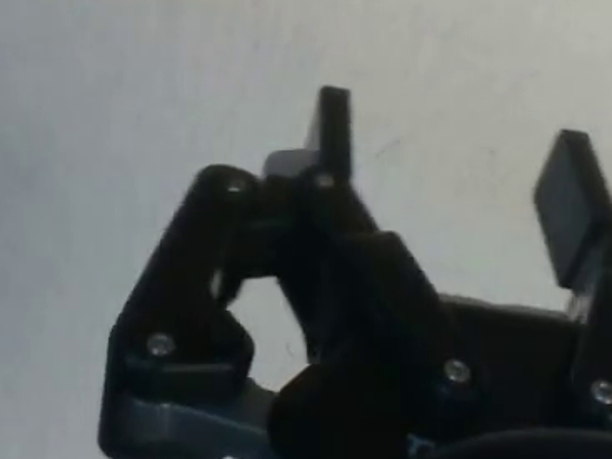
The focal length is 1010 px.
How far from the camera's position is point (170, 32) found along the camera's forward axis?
0.46 metres

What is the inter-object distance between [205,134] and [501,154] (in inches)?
5.65

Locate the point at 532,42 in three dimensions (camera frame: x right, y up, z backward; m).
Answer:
(0.103, 0.085, -0.472)

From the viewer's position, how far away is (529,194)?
20.18 inches

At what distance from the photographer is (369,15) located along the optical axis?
0.46 meters

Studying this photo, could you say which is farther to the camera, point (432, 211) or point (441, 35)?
point (432, 211)

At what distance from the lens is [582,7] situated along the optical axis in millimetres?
466

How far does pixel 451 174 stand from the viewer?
502mm

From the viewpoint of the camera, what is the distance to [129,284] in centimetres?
51.8

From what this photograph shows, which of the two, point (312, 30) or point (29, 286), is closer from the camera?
point (312, 30)

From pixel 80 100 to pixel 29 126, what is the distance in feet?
0.09

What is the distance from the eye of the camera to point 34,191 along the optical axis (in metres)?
0.49

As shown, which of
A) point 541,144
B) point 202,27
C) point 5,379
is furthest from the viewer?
point 5,379

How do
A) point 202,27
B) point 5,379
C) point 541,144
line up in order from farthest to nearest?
point 5,379, point 541,144, point 202,27

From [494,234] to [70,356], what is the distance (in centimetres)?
23.2

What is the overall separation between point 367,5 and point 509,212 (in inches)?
5.21

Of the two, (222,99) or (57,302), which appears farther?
(57,302)

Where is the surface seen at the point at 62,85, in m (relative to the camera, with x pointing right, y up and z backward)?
(-0.110, 0.064, -0.463)

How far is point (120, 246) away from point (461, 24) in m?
0.20

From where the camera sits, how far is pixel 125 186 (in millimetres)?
491

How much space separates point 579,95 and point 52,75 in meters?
0.24

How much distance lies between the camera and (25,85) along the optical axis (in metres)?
0.46

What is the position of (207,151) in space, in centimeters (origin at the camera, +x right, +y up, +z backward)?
(-4.7, 3.7, -48.5)
